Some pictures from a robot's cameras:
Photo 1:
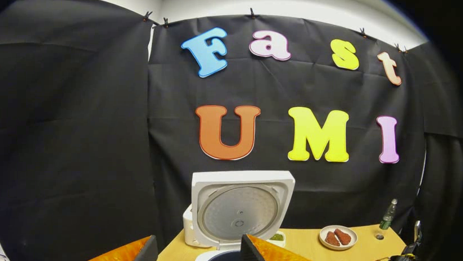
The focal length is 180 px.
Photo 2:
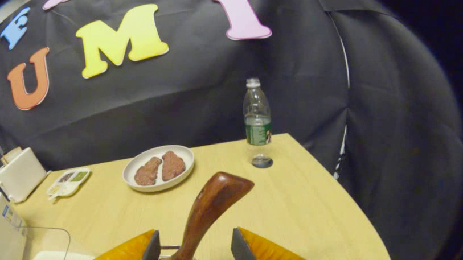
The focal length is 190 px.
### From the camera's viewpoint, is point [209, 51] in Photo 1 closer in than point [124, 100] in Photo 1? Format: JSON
{"result": false}

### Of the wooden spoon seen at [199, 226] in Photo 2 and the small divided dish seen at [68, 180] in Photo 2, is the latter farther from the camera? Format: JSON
{"result": true}

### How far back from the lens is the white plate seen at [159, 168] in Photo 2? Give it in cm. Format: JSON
{"result_cm": 46.0}

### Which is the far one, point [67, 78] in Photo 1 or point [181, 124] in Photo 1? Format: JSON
{"result": "point [181, 124] in Photo 1"}

